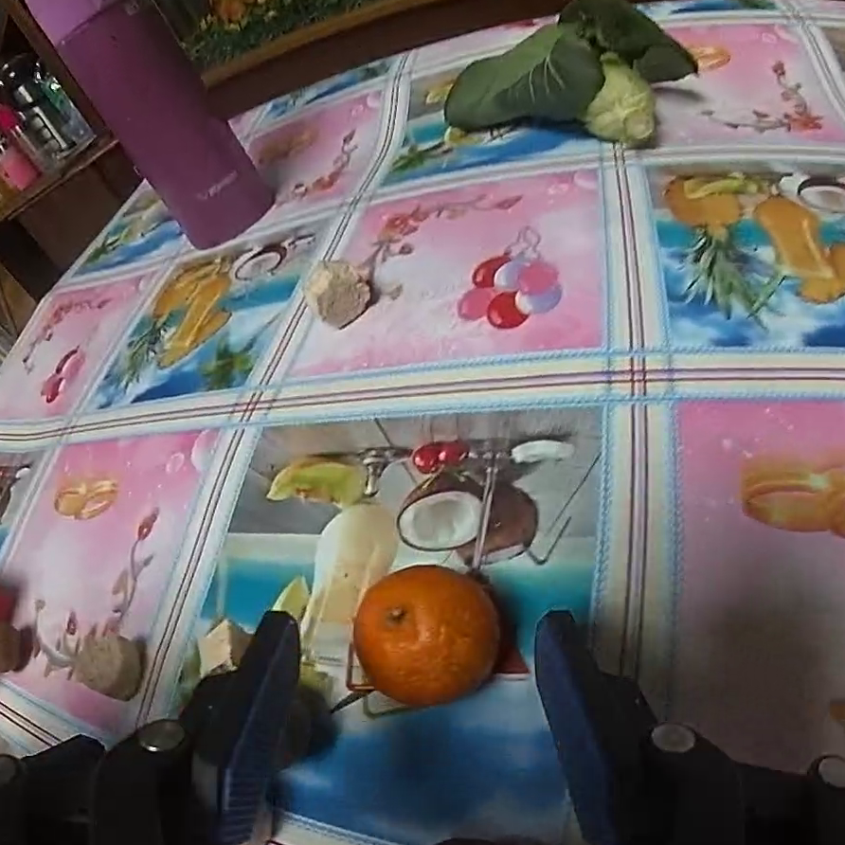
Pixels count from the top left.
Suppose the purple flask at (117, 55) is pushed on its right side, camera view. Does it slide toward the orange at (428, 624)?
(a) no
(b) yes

a

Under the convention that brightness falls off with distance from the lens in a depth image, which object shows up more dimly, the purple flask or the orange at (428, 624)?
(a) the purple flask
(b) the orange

a

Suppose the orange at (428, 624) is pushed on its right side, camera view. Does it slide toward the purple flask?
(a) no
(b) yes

b

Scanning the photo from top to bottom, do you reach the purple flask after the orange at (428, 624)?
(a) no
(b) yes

a

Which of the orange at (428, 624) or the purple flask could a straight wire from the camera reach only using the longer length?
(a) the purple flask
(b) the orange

a

